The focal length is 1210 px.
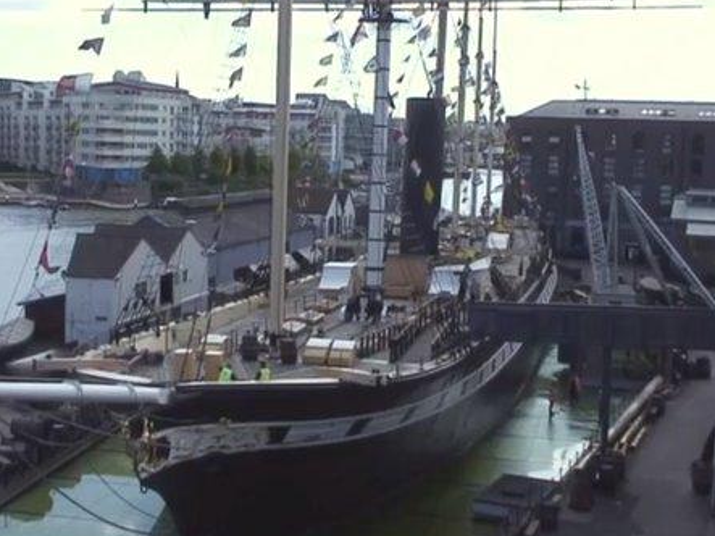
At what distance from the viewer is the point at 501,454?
26918mm

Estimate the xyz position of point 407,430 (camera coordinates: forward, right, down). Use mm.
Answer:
(21262, 876, 2845)

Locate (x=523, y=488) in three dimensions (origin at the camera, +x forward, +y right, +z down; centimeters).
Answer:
(2210, 302, 400)

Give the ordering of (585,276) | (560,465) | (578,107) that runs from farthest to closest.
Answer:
(578,107) > (585,276) > (560,465)

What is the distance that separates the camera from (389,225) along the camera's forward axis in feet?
141

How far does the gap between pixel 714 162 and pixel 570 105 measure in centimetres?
1013

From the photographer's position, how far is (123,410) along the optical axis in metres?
19.4

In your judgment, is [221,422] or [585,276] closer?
[221,422]

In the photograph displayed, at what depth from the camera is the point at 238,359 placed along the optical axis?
20.1 meters

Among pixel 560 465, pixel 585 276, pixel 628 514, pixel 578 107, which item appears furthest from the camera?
pixel 578 107

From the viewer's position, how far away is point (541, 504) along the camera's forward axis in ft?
63.7

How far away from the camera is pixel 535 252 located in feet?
137

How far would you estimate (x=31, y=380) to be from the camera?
17565 millimetres

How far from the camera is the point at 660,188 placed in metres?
61.8

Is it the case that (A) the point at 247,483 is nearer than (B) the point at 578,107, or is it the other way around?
(A) the point at 247,483

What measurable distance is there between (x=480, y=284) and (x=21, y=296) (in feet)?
93.8

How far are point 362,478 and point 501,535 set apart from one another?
8.80 ft

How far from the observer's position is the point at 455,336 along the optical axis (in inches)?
937

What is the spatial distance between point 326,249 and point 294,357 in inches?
803

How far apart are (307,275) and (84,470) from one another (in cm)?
1539

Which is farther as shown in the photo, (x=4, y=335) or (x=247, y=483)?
(x=4, y=335)

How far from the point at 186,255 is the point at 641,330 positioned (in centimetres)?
1978

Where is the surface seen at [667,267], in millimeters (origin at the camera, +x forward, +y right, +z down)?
(57707, 14647, -39)
